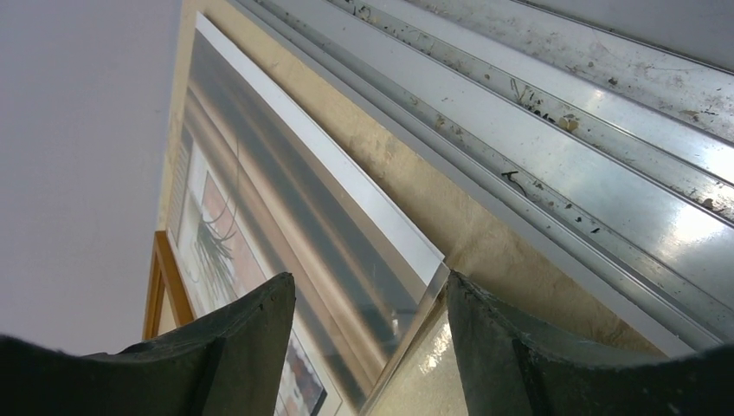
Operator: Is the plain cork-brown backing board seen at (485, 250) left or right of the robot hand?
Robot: right
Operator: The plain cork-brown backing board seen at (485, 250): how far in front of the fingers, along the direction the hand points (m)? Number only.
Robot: 0.006
